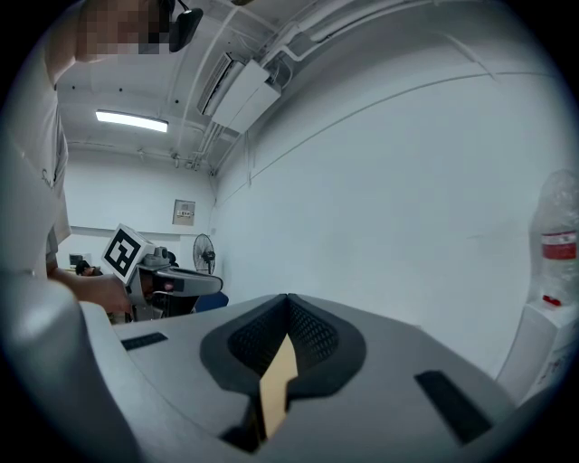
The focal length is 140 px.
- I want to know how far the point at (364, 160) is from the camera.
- 75.0 centimeters
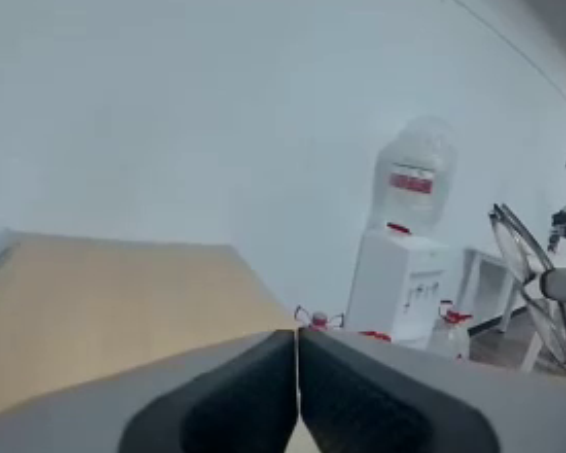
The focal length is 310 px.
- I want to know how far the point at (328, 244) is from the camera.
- 134.0 centimeters
